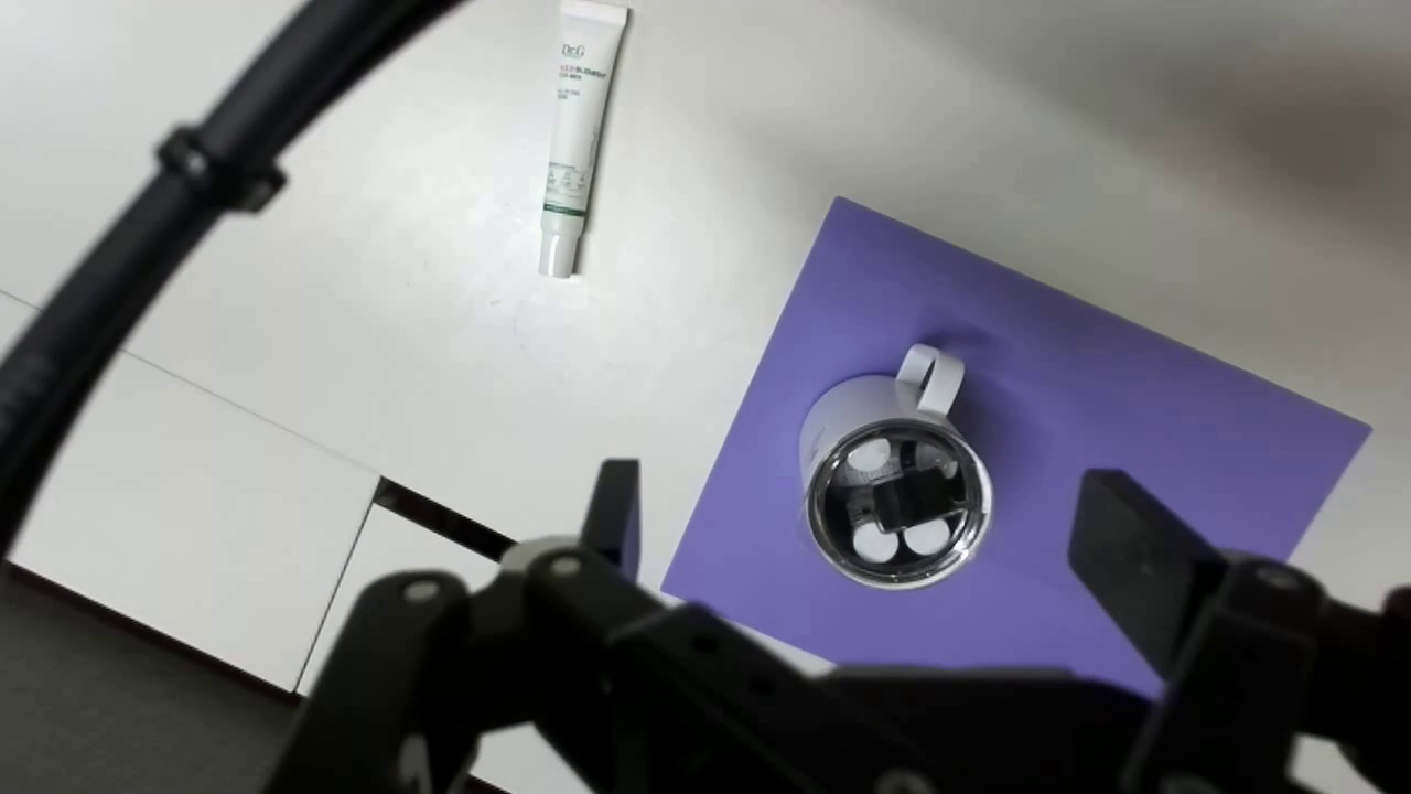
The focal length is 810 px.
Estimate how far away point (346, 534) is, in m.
0.510
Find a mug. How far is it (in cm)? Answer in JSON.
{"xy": [898, 492], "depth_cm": 37.8}
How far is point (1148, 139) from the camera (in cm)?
41.6
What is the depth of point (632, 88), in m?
0.428
